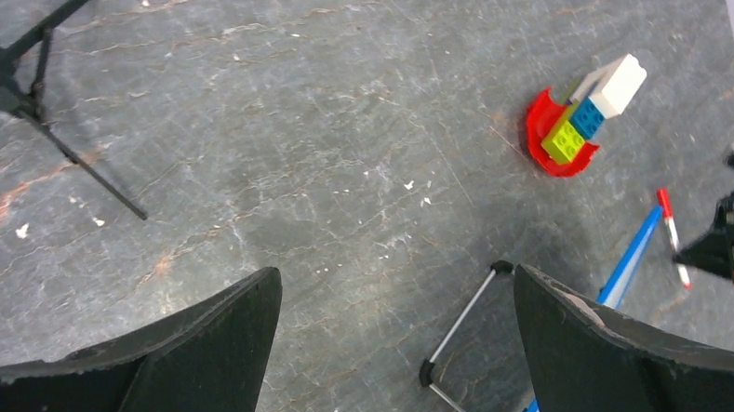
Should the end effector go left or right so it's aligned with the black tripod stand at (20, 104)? left
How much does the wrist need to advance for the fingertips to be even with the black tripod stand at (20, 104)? 140 mm
